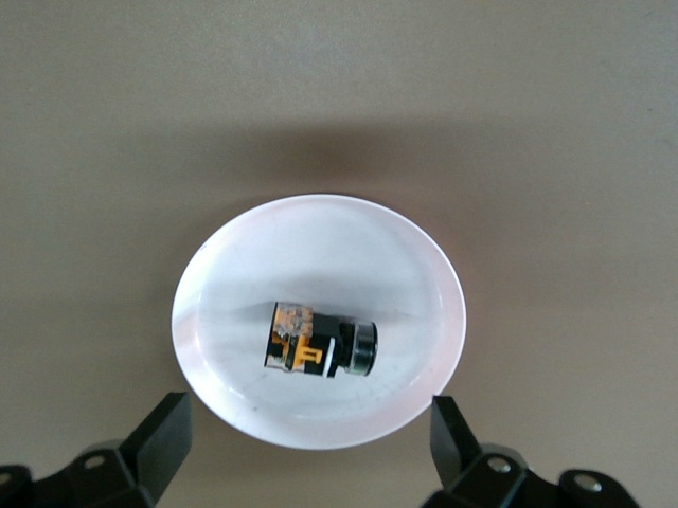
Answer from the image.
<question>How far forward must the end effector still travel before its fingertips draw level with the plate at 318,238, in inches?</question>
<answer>Around 3.9 in to go.</answer>
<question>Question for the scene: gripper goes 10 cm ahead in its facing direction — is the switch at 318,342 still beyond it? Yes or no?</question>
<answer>No.</answer>
